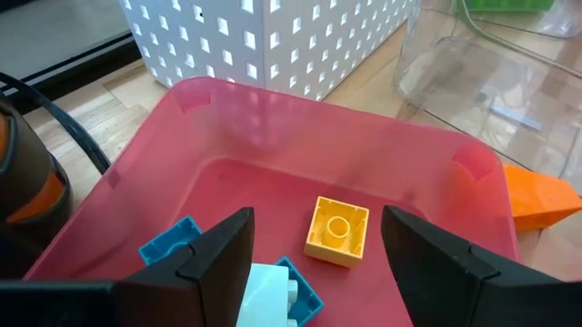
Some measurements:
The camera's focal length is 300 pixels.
How much up or down, in end-effector terms, separates the jaws' aim from the yellow brick at column 336, row 231? [centimeters]
down: 4.0 cm
Work out how far left or right the yellow brick at column 336, row 231 is from the claw. [centimeters]
right: 1.5 cm
